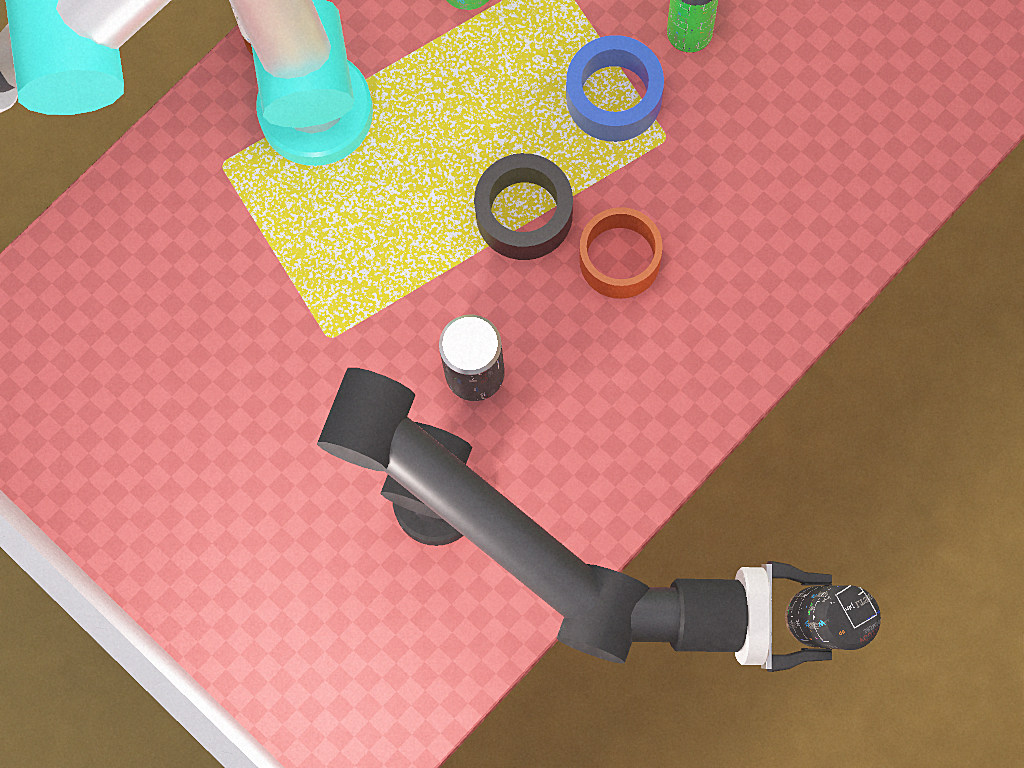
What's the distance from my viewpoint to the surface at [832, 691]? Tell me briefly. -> The surface at [832, 691] is at a depth of 284 cm.
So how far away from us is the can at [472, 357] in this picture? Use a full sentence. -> The range from the camera to the can at [472, 357] is 216 cm.
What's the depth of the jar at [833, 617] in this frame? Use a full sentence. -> From the lens, the jar at [833, 617] is about 197 cm away.
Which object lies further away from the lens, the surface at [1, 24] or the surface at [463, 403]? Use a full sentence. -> From the camera's viewpoint, the farther of the surface at [1, 24] and the surface at [463, 403] is the surface at [1, 24].
